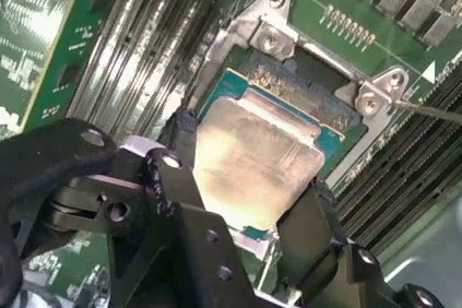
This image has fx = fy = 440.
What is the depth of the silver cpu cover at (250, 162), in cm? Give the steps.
Actual span ≈ 4.0 cm
Edge pixels: (198, 134), (301, 191)
Apparent span = √((301 − 198)² + (191 − 134)²) = 118 px
Distance from the camera = focal length × actual span ÷ apparent span = 440 × 4.0 ÷ 118 = 14.9 cm
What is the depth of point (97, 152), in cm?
10.1
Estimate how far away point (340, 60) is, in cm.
16.2
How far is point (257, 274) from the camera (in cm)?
22.5
